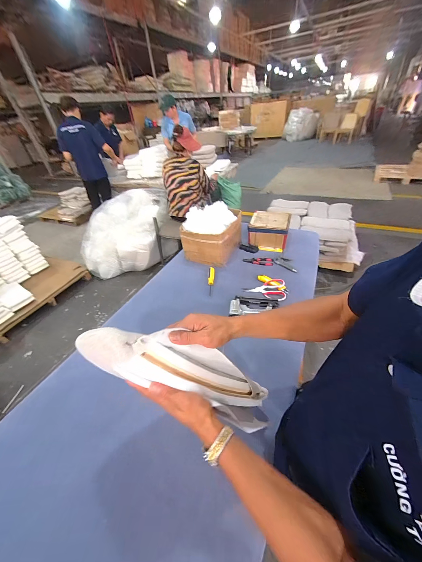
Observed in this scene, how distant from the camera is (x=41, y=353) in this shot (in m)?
1.666

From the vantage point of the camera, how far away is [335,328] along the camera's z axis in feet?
1.250

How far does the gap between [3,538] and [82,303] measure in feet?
6.240

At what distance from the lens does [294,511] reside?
0.853 feet

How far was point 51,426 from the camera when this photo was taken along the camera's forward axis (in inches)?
23.66

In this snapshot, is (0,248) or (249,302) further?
(0,248)

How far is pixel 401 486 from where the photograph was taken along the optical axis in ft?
0.545

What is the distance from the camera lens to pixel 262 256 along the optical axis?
1131 millimetres

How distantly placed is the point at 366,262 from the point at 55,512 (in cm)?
279.2

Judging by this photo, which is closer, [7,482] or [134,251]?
[7,482]

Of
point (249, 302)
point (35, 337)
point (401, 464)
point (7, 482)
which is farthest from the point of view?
point (35, 337)

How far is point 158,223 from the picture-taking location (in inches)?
94.64

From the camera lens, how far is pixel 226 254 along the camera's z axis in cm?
105.8

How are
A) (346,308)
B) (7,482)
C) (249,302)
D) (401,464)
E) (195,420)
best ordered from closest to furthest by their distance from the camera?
(401,464), (195,420), (346,308), (7,482), (249,302)

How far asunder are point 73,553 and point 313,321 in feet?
2.201

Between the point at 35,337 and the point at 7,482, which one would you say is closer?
the point at 7,482

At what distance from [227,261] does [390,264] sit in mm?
760

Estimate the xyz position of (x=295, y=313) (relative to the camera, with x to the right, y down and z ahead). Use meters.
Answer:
(0.157, 0.060, 0.381)

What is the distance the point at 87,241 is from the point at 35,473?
2219 mm

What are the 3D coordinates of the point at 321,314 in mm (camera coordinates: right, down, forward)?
(202, 61, 376)

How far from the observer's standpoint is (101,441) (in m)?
0.578

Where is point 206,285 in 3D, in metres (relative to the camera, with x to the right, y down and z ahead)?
(-0.022, 0.021, 0.996)

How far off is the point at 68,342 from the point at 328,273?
244.0 cm
